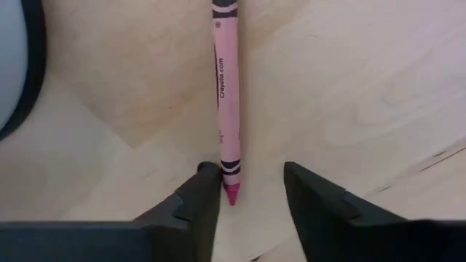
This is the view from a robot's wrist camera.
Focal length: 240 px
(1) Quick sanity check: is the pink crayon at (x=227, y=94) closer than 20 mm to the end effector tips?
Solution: nope
